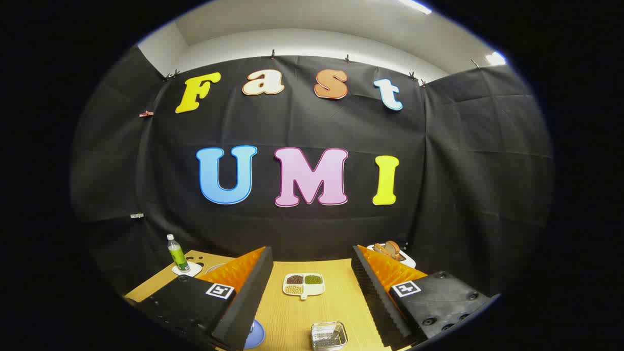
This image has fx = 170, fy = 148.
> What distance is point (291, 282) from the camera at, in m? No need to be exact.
0.52
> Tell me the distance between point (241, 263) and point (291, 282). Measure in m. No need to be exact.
0.57
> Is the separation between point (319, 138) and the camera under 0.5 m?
no
